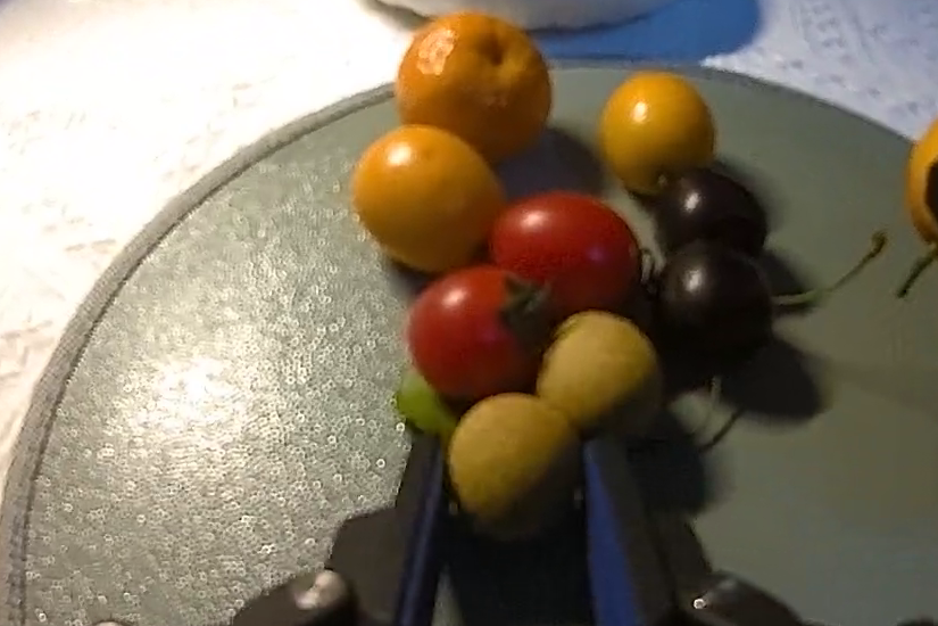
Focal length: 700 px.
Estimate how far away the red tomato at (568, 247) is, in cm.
14.7
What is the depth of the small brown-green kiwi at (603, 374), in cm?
13.9
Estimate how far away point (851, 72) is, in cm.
26.4
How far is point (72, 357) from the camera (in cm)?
14.6
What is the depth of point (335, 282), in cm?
16.8
